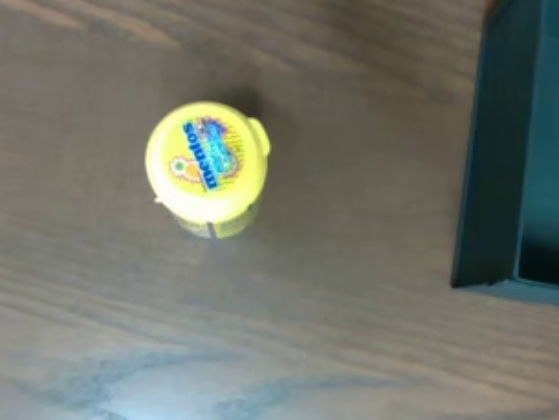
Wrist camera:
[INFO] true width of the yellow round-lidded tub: 55 millimetres.
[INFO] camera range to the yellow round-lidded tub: 273 millimetres.
